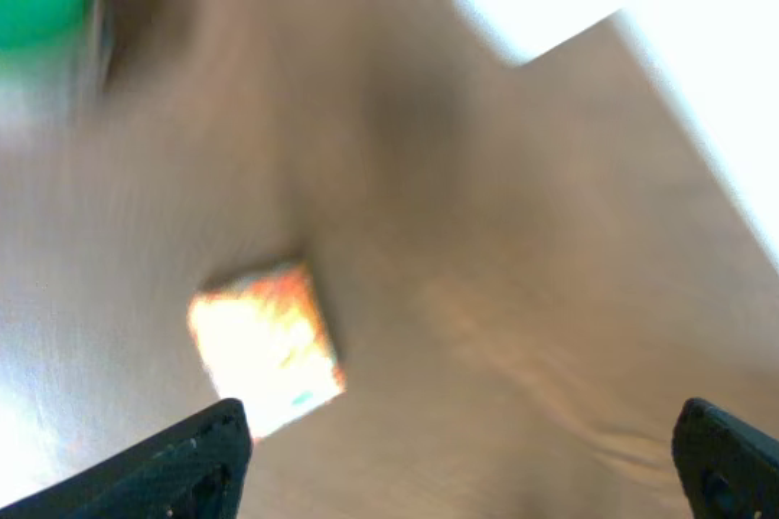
Question: Looking at the wrist camera feed, what's the up/down separation between the green lid at (36,29) and the gripper's pointing line?
Answer: 73 mm up

Question: Identify whether the green lid at (36,29) is left or right of the gripper in the image.
Answer: left

Question: Question for the scene: gripper goes 69 mm ahead in its facing direction — is the green lid at (36,29) still beyond it? Write 1 for yes and 0 for no.
Answer: 1

